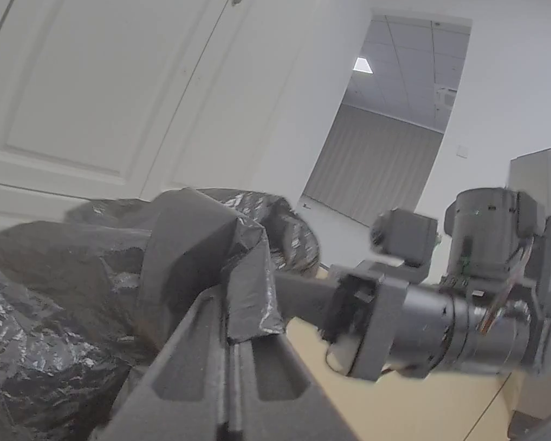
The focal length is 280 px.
Prompt: How far does point column 20, row 147 lie from the point of view of this shot?
Response: approximately 351 mm

Prompt: How far does point column 173, row 103 lie from the point of view of this shot?
Response: approximately 561 mm

Prompt: How far does point column 368, row 142 lie from the point of view of this shot?
Response: approximately 5544 mm

Prompt: How far does point column 427, row 129 lie from the point of view of this shot?
Response: approximately 5284 mm

Prompt: How far does point column 71, row 125 lie from the point of view of this shot?
Response: approximately 406 mm

Prompt: How far does point column 464, row 55 lie from the point of view of this shot?
Response: approximately 2735 mm

Prompt: camera to point column 116, row 141 distance pls
Response: approximately 498 mm

